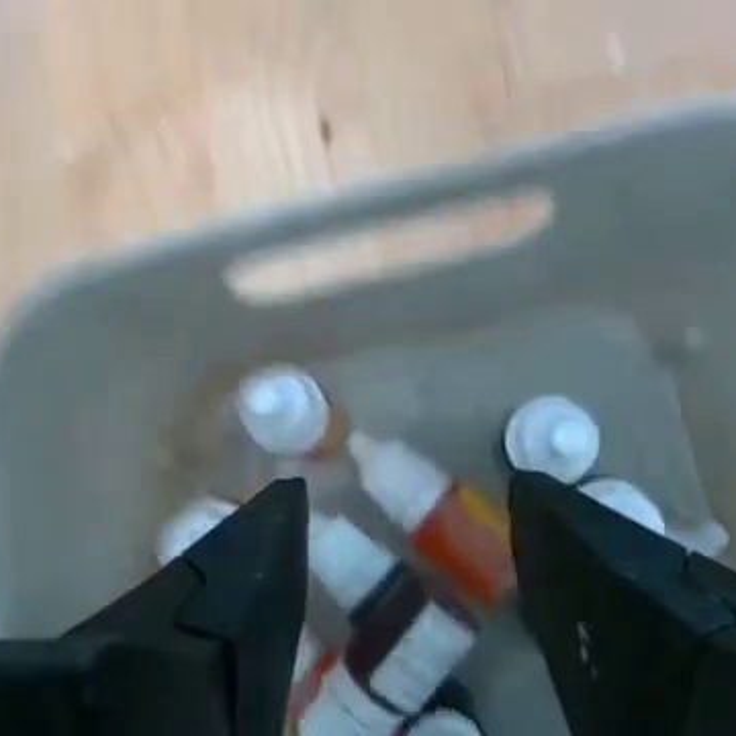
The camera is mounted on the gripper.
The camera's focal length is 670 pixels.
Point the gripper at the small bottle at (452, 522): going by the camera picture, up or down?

down

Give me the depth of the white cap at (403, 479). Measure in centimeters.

14.8

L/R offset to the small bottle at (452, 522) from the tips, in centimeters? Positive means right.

1.4

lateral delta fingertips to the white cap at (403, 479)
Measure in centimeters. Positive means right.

0.3

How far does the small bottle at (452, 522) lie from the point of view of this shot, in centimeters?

14.7

